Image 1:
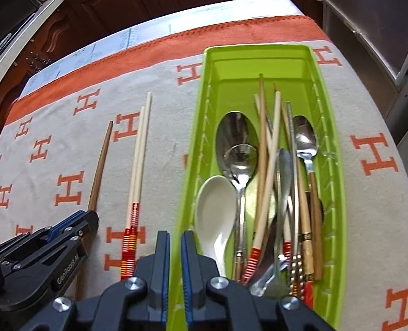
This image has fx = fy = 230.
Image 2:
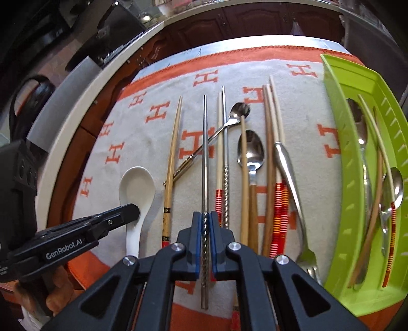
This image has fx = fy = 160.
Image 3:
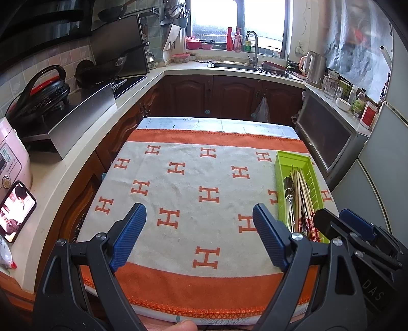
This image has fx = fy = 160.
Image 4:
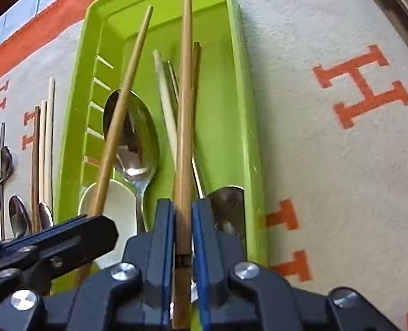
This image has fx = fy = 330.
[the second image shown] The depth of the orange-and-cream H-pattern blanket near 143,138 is 23.9 cm.
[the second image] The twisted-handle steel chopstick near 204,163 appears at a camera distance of 15.1 cm.
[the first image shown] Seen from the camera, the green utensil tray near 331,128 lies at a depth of 16.6 cm.
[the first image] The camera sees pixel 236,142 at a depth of 20.1 cm.
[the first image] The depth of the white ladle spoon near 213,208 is 18.3 cm.
